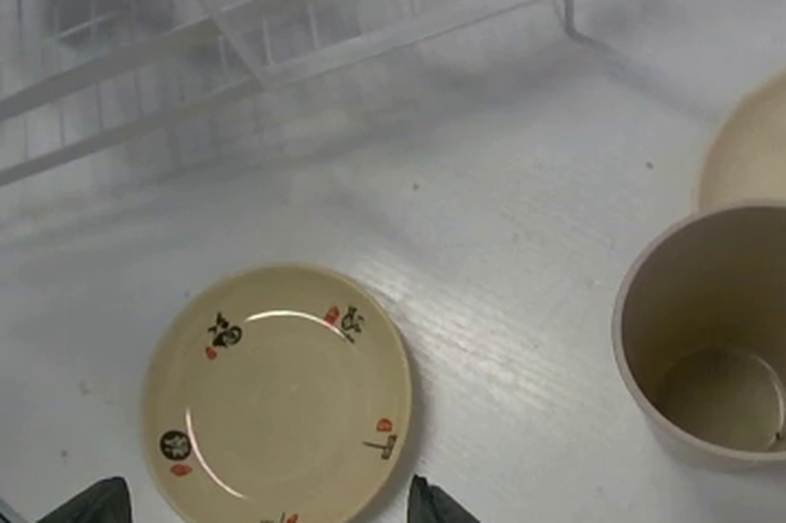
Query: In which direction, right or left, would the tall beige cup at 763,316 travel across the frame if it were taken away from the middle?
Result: Right.
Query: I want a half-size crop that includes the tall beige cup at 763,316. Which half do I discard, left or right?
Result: Left.
